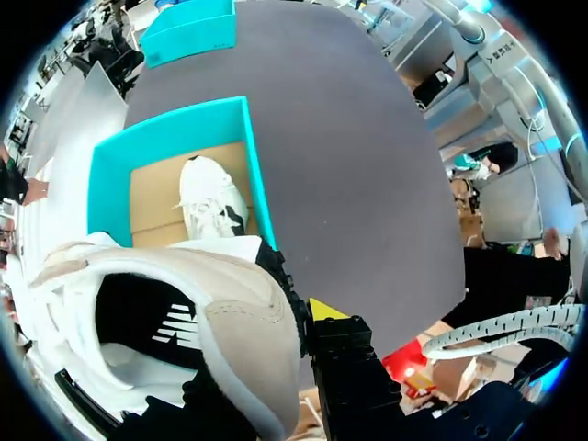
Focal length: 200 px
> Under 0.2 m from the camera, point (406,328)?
nope
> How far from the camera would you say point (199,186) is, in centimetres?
roughly 27.6 cm
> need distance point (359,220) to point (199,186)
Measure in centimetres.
roughly 32.8 cm
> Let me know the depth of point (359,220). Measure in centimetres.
roughly 41.3 cm
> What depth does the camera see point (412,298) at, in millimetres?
roughly 424 mm
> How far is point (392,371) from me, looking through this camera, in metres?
roughly 1.022 m
